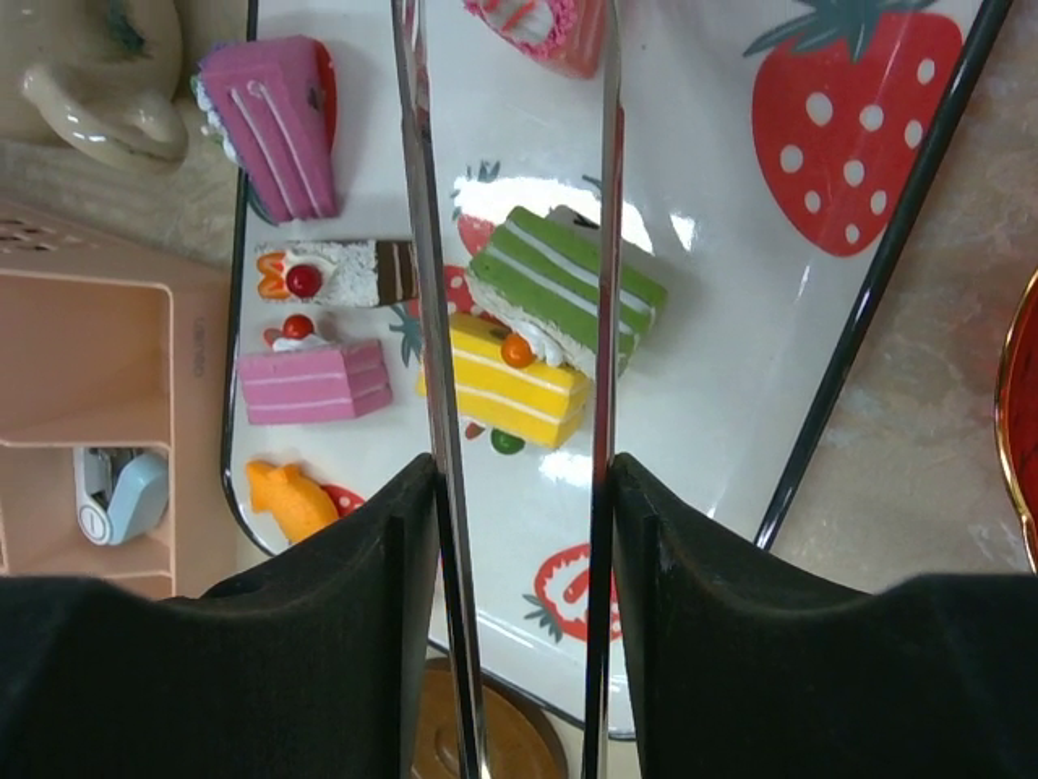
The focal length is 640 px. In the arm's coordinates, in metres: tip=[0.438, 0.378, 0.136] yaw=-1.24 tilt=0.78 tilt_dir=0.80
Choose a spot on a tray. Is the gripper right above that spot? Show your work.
Tray: pixel (730, 388)
Where the gripper would land: (645, 381)
Gap right in the image ≈ 0.032 m
Gap up in the image ≈ 0.000 m
Image right, in the arm's axes = (cos(yaw), sin(yaw)) = (cos(-1.24), sin(-1.24)) = (0.325, -0.946)
Image up, in the arm's axes = (-sin(yaw), cos(yaw)) = (0.946, 0.325)
Move = gap right × image right + gap up × image up = 0.032 × (0.325, -0.946) + 0.000 × (0.946, 0.325) = (0.010, -0.030) m
Target = tip + move = (0.438, 0.378) + (0.010, -0.030) = (0.448, 0.348) m
Length of the move = √(0.010² + (-0.030)²) = 0.032 m
Lined up (within 0.02 m)? 0.032 ≥ 0.02, so no
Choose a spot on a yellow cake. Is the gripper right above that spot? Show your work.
Yellow cake: pixel (536, 404)
Where the gripper would land: (645, 381)
Gap right in the image ≈ -0.035 m
Gap up in the image ≈ -0.007 m
Image right, in the arm's axes = (cos(yaw), sin(yaw)) = (cos(-1.24), sin(-1.24)) = (0.325, -0.946)
Image up, in the arm's axes = (-sin(yaw), cos(yaw)) = (0.946, 0.325)
Move = gap right × image right + gap up × image up = -0.035 × (0.325, -0.946) + (-0.007) × (0.946, 0.325) = (-0.018, 0.031) m
Target = tip + move = (0.438, 0.378) + (-0.018, 0.031) = (0.420, 0.409) m
Length of the move = √((-0.018)² + 0.031²) = 0.036 m
Lined up (within 0.02 m)? 0.036 ≥ 0.02, so no
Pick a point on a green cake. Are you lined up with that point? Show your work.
Green cake: pixel (536, 275)
Where the gripper would land: (645, 381)
Gap right in the image ≈ -0.031 m
Gap up in the image ≈ 0.041 m
Image right, in the arm's axes = (cos(yaw), sin(yaw)) = (cos(-1.24), sin(-1.24)) = (0.325, -0.946)
Image up, in the arm's axes = (-sin(yaw), cos(yaw)) = (0.946, 0.325)
Move = gap right × image right + gap up × image up = -0.031 × (0.325, -0.946) + 0.041 × (0.946, 0.325) = (0.029, 0.043) m
Target = tip + move = (0.438, 0.378) + (0.029, 0.043) = (0.467, 0.421) m
Length of the move = √(0.029² + 0.043²) = 0.052 m
Lined up (within 0.02 m)? 0.052 ≥ 0.02, so no
